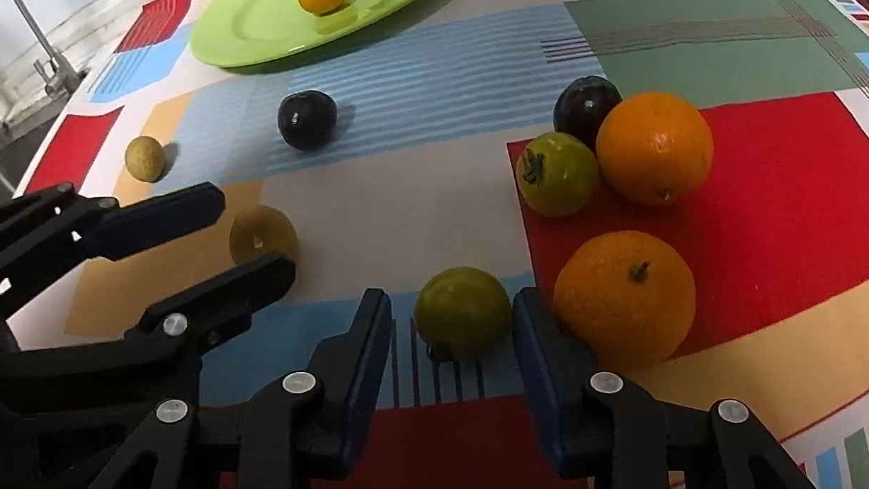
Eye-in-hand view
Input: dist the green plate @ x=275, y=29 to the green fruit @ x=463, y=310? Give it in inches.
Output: 10.1 inches
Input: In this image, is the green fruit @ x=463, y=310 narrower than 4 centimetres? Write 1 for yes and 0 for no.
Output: 1
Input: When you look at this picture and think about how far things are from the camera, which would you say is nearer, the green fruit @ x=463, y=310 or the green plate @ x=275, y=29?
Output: the green fruit
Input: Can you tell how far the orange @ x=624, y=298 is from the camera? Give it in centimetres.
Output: 9.7 centimetres
